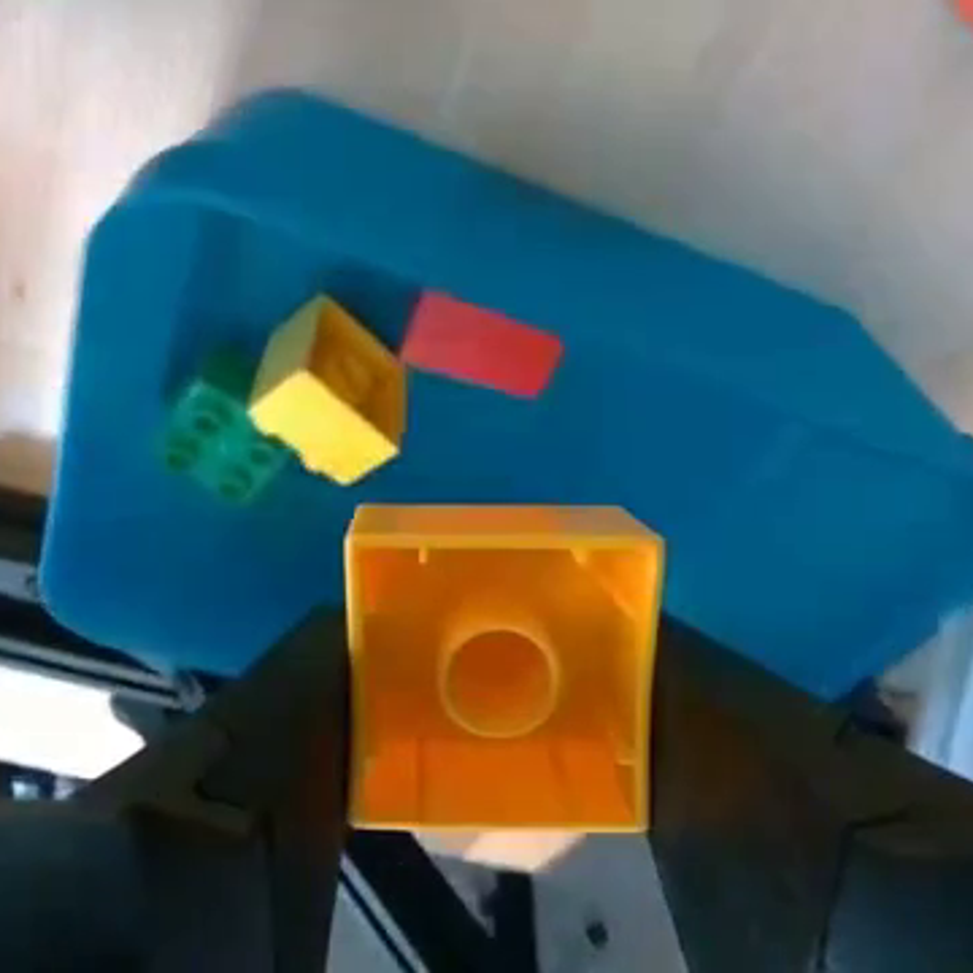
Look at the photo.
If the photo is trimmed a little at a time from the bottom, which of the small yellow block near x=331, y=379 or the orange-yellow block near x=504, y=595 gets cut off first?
the orange-yellow block

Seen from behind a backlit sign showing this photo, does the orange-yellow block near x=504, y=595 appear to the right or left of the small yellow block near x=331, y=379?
left

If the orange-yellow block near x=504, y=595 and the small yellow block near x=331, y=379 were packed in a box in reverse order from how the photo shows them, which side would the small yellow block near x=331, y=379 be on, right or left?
right

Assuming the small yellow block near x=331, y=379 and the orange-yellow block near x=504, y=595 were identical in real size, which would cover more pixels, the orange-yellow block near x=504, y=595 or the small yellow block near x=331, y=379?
the orange-yellow block

